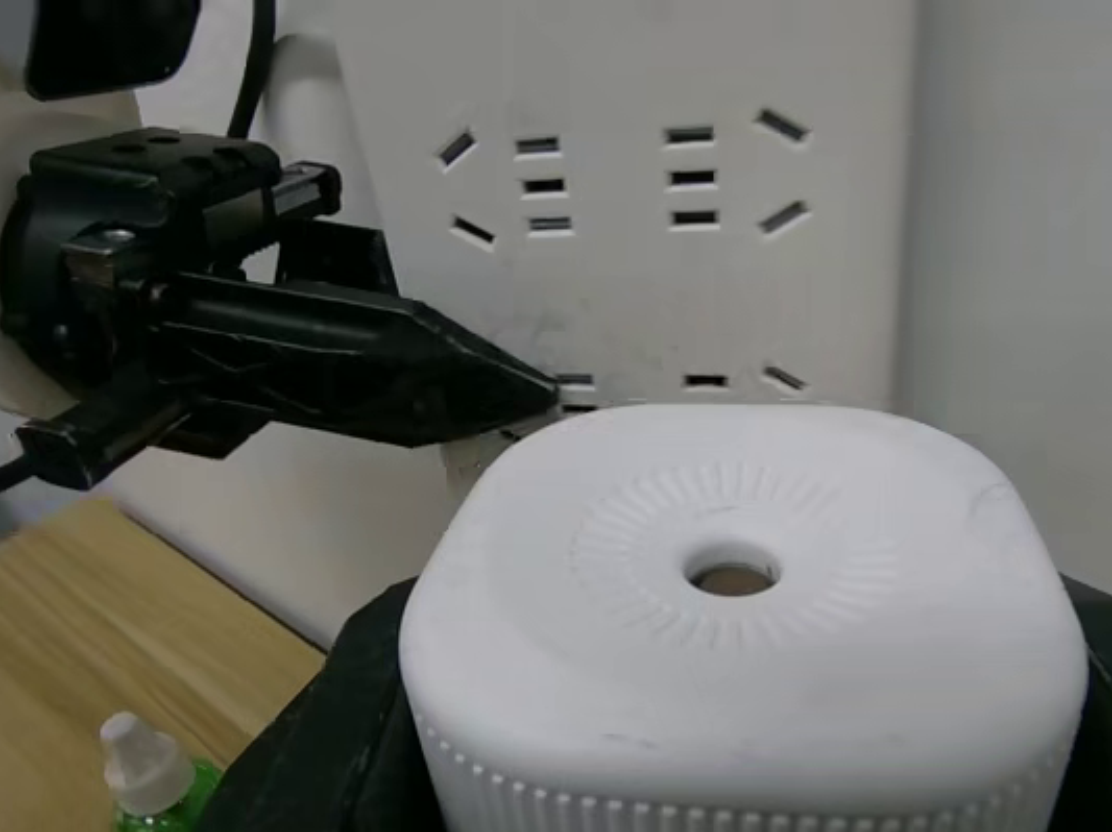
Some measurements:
Operator: What's the biggest dimension of the small white cap at pixel (149, 772)? Report lengths in inches. Answer in JSON.
Robot: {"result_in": 1.8}
Operator: Camera-to-small white cap at pixel (149, 772) range? Report lengths in inches. Answer in JSON.
Robot: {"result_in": 13.5}
